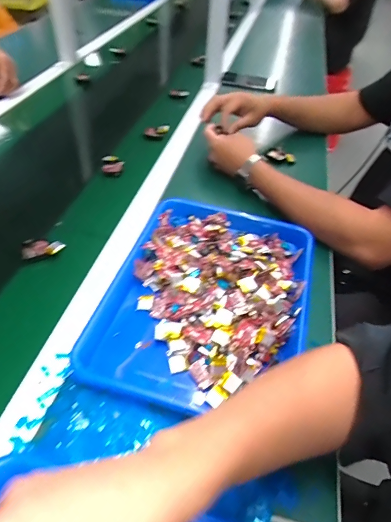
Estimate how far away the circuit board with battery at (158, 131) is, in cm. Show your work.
Endpoints: (143, 133), (169, 129)
Real span ≈ 5.8 cm
Apparent span = √((169 − 143)² + (133 − 129)²) = 26 px
Focal length ≈ 370 px
Distance = focal length × real span ÷ apparent span = 370 × 5.8 ÷ 26 = 82.5 cm
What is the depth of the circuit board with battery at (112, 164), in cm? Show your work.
Endpoints: (101, 166), (124, 166)
Real span ≈ 4.4 cm
Apparent span = 124 − 101 = 23 px
Distance = focal length × real span ÷ apparent span = 370 × 4.4 ÷ 23 = 70.8 cm
